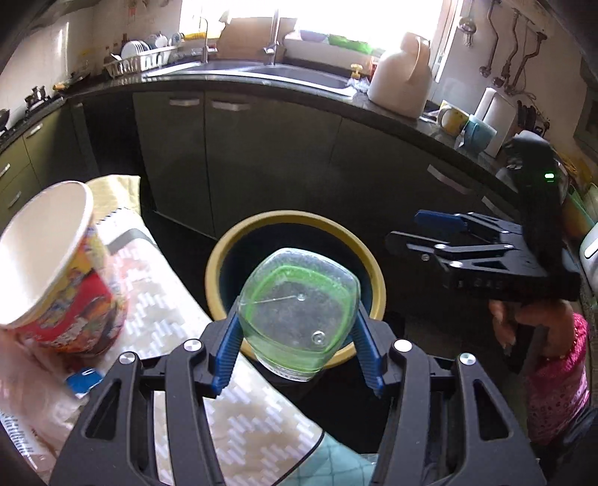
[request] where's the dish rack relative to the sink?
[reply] The dish rack is next to the sink, on its left.
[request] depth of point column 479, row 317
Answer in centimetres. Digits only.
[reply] 75.9
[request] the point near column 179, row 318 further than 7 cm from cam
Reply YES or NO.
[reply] YES.
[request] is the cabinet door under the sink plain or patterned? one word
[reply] Plain
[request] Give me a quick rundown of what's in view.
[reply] It's a kitchen with dark cabinets, a curved-looking counter and a sink under a bright window. A gripper holds a clear, green-tinted container over a round bin, with a patterned table surface and a paper cup on the left. On the right, a person in a pink sleeve holds a second black gripper.
